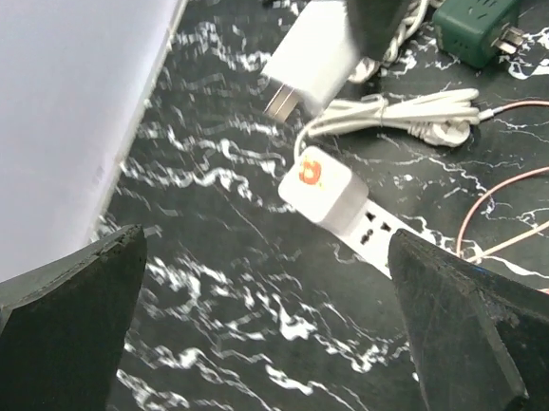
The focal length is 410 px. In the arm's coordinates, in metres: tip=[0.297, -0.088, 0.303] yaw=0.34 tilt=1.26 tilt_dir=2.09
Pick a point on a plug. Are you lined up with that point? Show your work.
Plug: at (474, 19)
Going straight down, the gripper lands at: (410, 293)
Offset right in the image ≈ 0.093 m
Offset up in the image ≈ 0.239 m
Image right, in the arm's axes = (cos(yaw), sin(yaw)) = (cos(0.34), sin(0.34)) = (0.943, 0.333)
Image up, in the arm's axes = (-sin(yaw), cos(yaw)) = (-0.333, 0.943)
Move = offset right × image right + offset up × image up = 0.093 × (0.943, 0.333) + 0.239 × (-0.333, 0.943) = (0.008, 0.256) m
Goal = tip + move = (0.297, -0.088) + (0.008, 0.256) = (0.305, 0.168) m
Length of the move = √(0.008² + 0.256²) = 0.256 m
Lined up (within 0.02 m)? 0.256 ≥ 0.02, so no
